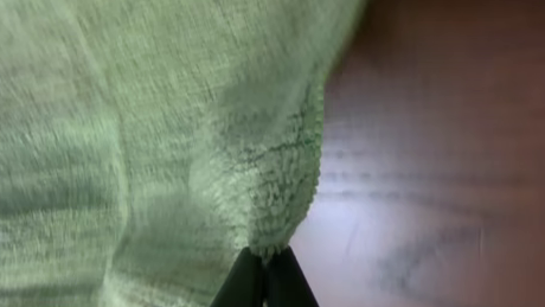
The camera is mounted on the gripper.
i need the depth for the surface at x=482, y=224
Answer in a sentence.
It's 0.162 m away.
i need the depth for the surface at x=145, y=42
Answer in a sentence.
It's 0.169 m away.
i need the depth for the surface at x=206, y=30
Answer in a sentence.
It's 0.158 m away.
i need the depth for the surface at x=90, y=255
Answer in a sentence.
It's 0.197 m away.
